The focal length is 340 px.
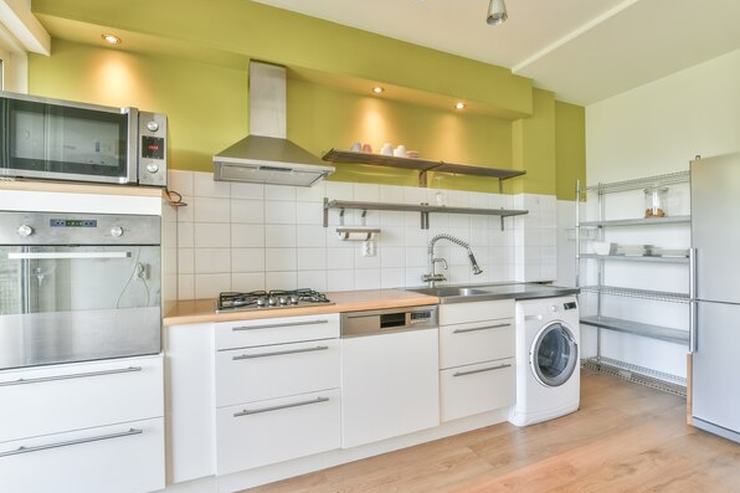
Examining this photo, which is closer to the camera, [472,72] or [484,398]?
[484,398]

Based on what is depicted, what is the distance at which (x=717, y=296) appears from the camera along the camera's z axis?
2.08 metres

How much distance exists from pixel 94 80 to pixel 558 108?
381 cm

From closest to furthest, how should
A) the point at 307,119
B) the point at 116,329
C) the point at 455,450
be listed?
the point at 116,329 → the point at 455,450 → the point at 307,119

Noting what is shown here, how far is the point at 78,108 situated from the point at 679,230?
4153 mm

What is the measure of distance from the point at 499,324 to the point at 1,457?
249cm

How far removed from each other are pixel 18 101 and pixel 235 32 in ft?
3.72

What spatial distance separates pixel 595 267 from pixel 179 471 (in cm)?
383

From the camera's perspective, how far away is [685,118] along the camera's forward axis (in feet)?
9.38

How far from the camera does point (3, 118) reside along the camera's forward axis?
1375 millimetres

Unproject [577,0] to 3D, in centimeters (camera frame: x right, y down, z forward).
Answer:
(127, -150, 210)

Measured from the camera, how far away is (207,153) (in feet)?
7.17

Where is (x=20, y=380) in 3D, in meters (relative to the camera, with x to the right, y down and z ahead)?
(-1.37, 0.53, 1.34)

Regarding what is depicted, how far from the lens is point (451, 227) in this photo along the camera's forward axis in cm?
290

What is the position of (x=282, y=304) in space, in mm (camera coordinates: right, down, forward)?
(-458, 306, 1789)

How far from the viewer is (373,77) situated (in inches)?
94.0

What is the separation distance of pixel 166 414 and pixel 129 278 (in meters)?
0.64

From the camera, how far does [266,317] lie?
170 cm

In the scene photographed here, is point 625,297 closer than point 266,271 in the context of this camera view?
No

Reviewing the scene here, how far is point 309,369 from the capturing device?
70.0 inches

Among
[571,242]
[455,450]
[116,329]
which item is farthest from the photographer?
[571,242]

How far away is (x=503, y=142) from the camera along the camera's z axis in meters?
3.17

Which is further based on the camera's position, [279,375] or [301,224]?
[301,224]
